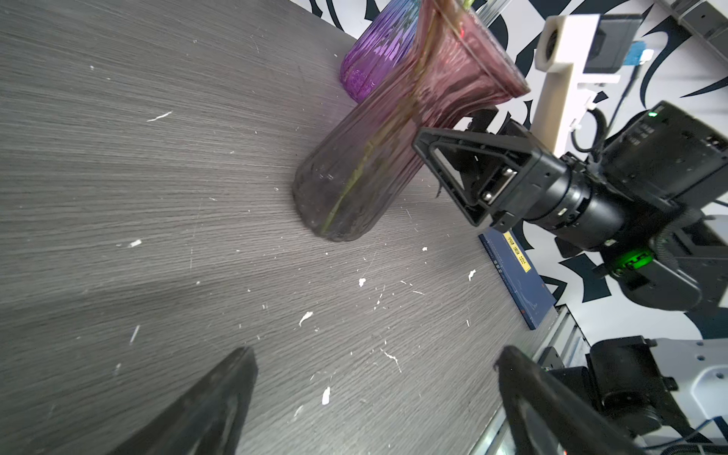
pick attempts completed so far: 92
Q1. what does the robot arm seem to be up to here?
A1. handling a pinkish glass vase

Q2. What's the camera's distance to the blue book near column 515, row 276 in centimetres? Round it. Format: JSON
A2. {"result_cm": 51}

Q3. Are the camera and the surface at column 553, row 197 separated by more than 37 cm? Format: JSON
A3. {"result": false}

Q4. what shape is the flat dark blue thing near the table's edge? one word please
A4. rectangular

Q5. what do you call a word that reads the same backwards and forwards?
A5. a palindrome

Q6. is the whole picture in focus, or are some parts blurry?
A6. most of it is sharp, but the dark gripper fingers at the bottom are blurry.

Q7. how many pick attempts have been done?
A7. 92 pick attempts

Q8. Where along the depth axis is the surface at column 197, row 341, counting from the camera in centimetres? Round it. Format: JSON
A8. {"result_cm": 17}

